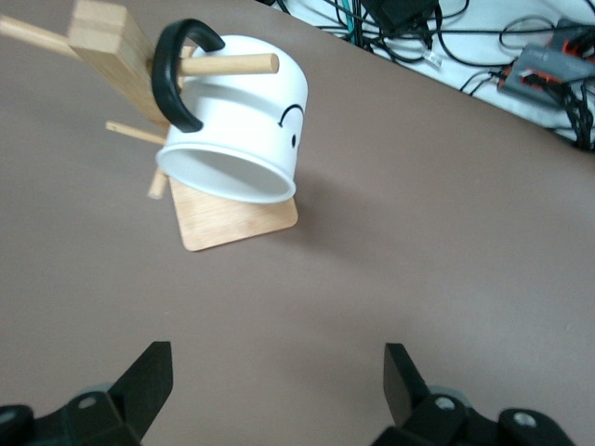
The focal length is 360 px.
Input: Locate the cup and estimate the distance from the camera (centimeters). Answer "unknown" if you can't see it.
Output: (237, 121), 21.4 cm
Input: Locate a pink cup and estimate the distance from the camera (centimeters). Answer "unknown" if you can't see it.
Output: unknown
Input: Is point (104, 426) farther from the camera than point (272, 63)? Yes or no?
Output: no
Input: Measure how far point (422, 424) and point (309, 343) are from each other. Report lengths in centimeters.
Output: about 40.3 cm
